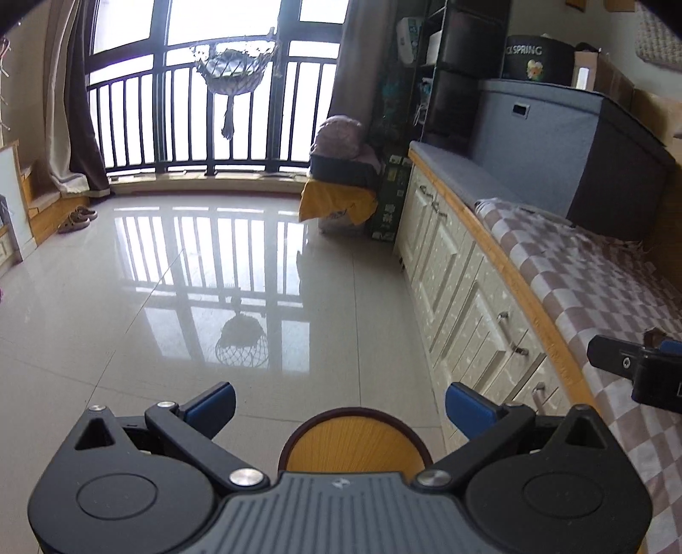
Prompt: Estimate the camera's range to pixel (x=504, y=109). In mm, please.
Response: 812

Prompt: Which is farther from the spot the photo was taken from, pixel (x=384, y=183) or pixel (x=401, y=395)?
Response: pixel (x=384, y=183)

Prompt: From where this photo was taken, how far away is pixel (x=518, y=107), in mm?
Response: 729

Prompt: How far do you reckon pixel (x=518, y=107) is from pixel (x=417, y=320), in mm?
Response: 835

